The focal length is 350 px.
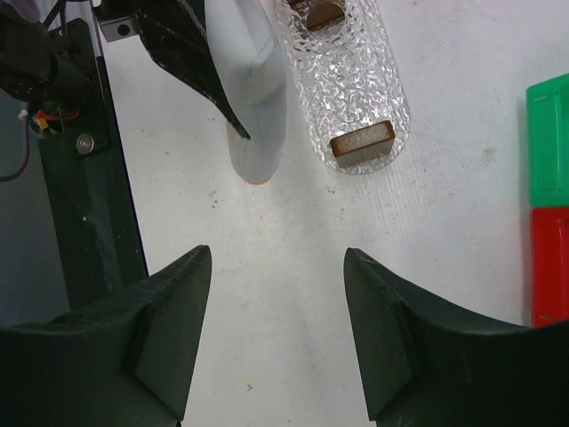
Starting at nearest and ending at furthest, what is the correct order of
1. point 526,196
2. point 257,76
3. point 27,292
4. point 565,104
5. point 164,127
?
point 257,76 → point 565,104 → point 526,196 → point 164,127 → point 27,292

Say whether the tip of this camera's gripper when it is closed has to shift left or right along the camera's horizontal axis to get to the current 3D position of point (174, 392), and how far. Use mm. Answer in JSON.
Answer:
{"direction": "left", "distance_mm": 29}

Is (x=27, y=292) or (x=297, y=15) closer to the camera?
(x=297, y=15)

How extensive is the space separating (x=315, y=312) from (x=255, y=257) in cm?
9.8

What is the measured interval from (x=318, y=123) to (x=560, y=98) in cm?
23.6

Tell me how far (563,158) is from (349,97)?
0.219 meters

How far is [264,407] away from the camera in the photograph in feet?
1.400

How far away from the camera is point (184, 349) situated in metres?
0.111

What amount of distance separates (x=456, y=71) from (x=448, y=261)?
0.693 feet

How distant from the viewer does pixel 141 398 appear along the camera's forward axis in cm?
7.8

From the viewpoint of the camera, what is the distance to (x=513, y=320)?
1.196 ft

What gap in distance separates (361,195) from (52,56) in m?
0.419

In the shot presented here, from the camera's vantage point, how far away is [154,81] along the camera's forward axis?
18.97 inches

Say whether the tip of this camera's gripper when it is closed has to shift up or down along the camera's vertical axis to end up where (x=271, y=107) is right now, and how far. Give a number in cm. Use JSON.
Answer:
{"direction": "up", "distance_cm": 5.8}

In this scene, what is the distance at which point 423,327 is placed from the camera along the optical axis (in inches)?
2.68

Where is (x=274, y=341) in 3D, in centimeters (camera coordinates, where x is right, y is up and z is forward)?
(-1.0, -15.7, 42.7)

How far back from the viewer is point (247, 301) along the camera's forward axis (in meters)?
0.437

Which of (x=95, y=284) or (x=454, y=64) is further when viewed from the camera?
(x=95, y=284)

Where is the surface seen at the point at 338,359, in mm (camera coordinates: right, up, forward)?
(65, -172, 407)

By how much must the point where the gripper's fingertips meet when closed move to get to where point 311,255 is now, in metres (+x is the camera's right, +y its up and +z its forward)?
(0.037, -0.033, 0.270)

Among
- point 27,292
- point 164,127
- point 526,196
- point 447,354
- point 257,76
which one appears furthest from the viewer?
point 27,292

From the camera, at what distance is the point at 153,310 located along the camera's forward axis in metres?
0.085

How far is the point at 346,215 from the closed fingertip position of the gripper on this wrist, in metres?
0.273

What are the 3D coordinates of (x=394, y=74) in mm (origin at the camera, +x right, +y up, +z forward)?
(129, 159, 401)

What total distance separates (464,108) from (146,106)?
40.4 centimetres

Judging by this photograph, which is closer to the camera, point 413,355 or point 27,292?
point 413,355

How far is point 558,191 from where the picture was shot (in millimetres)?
316
